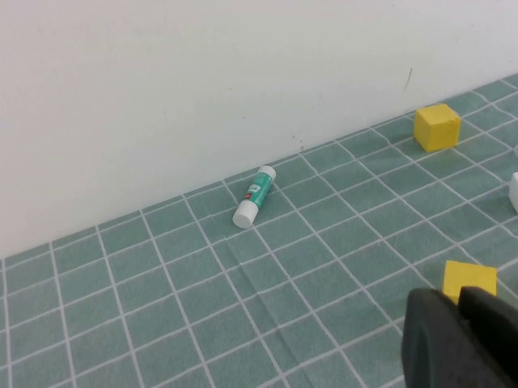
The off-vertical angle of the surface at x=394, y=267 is 90°.
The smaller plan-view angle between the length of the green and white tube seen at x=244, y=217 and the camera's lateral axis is 71°.
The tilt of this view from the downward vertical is 53°.
